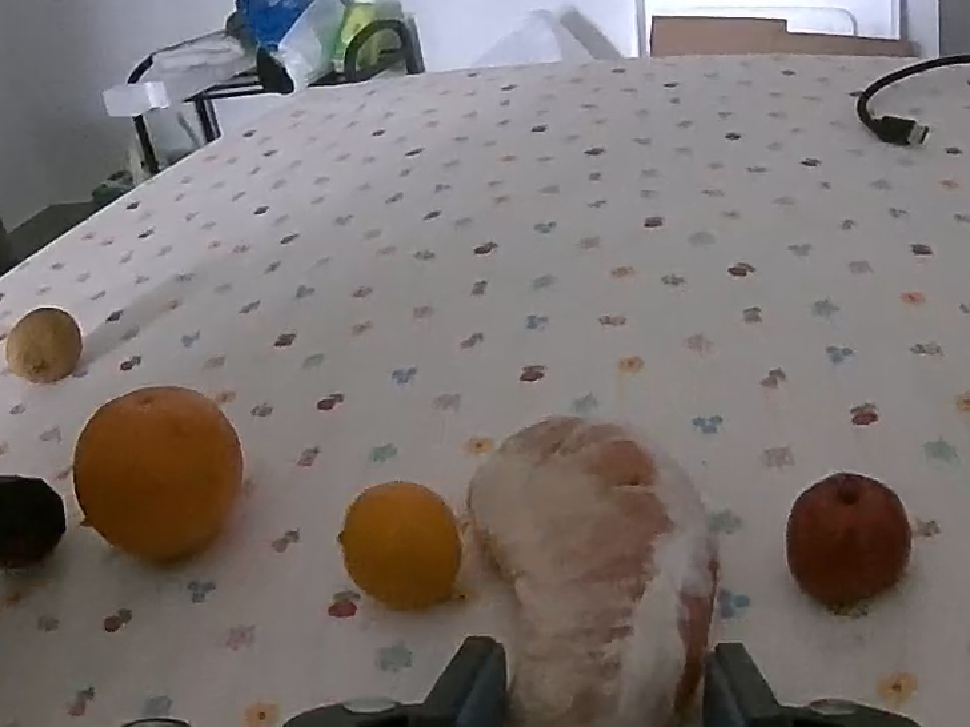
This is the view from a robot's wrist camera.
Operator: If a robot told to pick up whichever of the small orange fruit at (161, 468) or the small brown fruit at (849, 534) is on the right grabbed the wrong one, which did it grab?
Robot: The small orange fruit.
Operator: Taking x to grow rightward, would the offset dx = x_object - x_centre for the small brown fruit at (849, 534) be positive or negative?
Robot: Positive.
